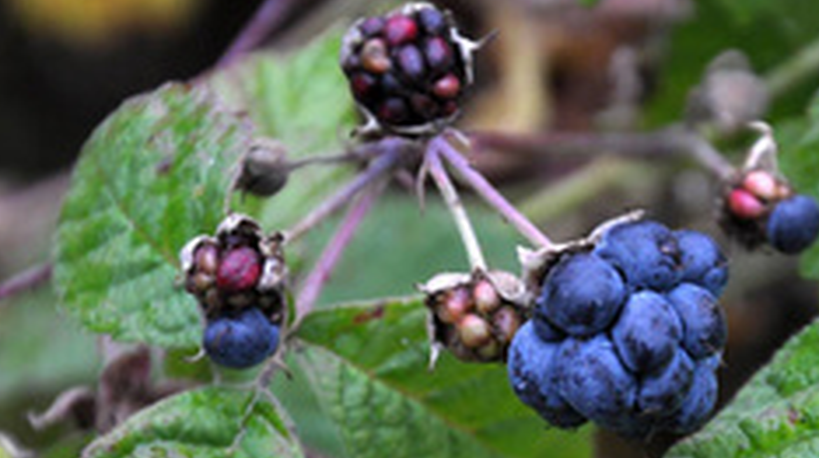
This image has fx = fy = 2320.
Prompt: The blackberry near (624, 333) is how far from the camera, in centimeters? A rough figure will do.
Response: That's 15cm.

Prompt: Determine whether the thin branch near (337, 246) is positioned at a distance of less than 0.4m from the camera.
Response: Yes

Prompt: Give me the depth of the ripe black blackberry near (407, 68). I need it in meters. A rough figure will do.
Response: Looks like 0.16m.

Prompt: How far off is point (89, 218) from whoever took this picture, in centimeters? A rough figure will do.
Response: The camera is 17cm from point (89, 218).

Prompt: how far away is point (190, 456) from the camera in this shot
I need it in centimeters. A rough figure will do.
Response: 16cm from the camera.

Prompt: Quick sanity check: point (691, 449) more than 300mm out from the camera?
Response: No

